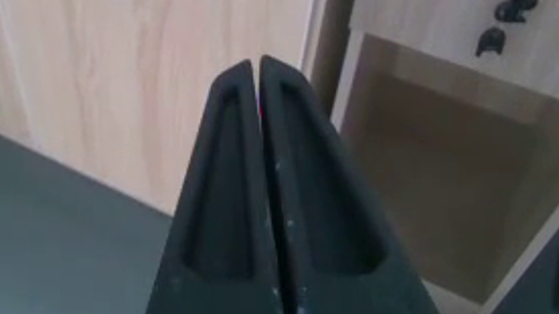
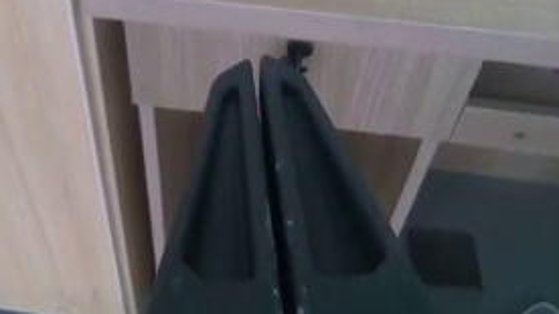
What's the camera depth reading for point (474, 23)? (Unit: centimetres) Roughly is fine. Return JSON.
{"answer_cm": 52}

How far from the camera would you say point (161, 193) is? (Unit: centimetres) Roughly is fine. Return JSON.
{"answer_cm": 75}

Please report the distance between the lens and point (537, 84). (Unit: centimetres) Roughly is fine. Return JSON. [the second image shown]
{"answer_cm": 61}

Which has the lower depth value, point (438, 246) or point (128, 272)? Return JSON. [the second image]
{"answer": "point (128, 272)"}

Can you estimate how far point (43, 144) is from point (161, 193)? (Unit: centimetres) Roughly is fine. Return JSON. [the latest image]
{"answer_cm": 16}

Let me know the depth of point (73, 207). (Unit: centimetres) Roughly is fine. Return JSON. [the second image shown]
{"answer_cm": 73}

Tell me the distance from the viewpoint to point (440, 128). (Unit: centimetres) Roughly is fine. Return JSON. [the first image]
{"answer_cm": 120}

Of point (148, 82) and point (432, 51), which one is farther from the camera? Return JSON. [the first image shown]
{"answer": "point (148, 82)"}

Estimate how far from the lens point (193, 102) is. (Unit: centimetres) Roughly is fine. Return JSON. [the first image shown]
{"answer_cm": 85}

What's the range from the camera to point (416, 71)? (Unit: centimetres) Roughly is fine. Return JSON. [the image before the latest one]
{"answer_cm": 121}

